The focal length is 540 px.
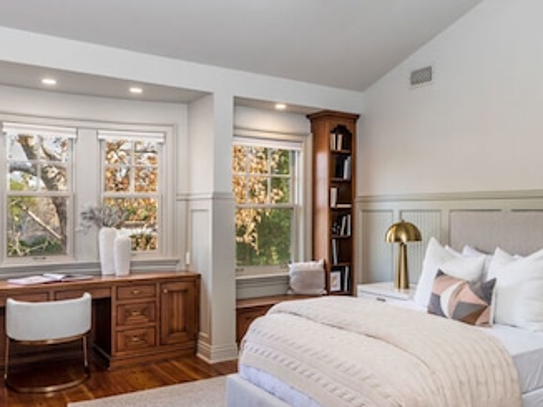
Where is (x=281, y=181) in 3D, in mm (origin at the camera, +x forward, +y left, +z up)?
(6128, -138, 233)

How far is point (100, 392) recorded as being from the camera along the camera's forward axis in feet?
14.4

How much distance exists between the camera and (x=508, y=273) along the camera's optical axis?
3237 millimetres

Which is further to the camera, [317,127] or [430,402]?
[317,127]

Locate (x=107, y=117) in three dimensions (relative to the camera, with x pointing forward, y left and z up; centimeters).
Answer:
(560, 153, 81)

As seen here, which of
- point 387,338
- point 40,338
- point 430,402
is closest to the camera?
point 430,402

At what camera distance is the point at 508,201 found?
4.21 m

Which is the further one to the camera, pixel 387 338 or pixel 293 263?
pixel 293 263

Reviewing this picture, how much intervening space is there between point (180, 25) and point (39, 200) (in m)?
2.16

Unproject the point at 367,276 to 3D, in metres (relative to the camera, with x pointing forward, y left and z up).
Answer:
(5.81, -1.06, -0.80)

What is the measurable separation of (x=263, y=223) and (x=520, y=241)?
9.38ft

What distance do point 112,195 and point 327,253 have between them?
87.4 inches

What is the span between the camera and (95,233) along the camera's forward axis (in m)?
5.57

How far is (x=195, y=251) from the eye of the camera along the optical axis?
18.4 feet

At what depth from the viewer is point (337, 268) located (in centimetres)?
593

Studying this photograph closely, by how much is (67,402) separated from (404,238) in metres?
2.95

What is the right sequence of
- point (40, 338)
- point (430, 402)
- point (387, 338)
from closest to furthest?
point (430, 402) → point (387, 338) → point (40, 338)

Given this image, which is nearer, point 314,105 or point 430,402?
point 430,402

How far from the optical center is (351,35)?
488cm

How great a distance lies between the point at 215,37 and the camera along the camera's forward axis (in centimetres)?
473

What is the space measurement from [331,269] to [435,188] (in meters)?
1.52

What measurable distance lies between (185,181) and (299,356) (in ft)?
10.9

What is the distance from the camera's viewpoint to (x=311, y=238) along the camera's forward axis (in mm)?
6101
